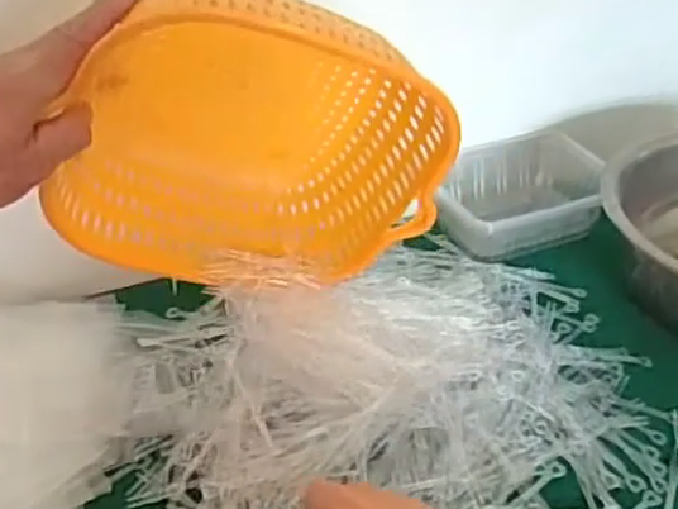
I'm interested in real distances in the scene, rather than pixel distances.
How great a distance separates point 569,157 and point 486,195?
9.3 centimetres

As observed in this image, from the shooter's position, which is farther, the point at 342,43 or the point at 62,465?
the point at 62,465

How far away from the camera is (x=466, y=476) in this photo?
555 mm

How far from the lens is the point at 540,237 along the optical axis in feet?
2.485

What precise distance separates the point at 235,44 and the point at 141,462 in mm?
284

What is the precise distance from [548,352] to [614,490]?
0.426 feet

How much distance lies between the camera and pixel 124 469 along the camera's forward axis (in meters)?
0.570

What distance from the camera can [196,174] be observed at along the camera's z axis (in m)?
0.609

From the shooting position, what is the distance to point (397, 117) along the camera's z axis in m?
0.560

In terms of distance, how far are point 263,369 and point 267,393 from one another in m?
0.017

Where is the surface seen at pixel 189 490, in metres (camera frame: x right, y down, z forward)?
(-0.096, 0.151, 0.550)

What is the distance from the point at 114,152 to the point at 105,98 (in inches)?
1.62

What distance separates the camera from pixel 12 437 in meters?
0.561

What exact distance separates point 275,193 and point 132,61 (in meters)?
0.145

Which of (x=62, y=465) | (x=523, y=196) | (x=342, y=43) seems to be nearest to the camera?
(x=342, y=43)

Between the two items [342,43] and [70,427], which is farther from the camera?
[70,427]

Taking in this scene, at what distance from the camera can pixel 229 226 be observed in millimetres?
618

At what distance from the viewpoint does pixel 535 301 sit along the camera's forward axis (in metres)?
0.714

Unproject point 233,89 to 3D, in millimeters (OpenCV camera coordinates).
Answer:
(-71, -112, 573)

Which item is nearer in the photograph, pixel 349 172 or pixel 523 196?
pixel 349 172

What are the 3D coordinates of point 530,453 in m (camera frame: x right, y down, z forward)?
(0.133, 0.138, 0.574)

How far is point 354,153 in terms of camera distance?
1.976 feet

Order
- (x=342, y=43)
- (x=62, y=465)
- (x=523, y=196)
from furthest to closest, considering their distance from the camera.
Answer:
(x=523, y=196)
(x=62, y=465)
(x=342, y=43)
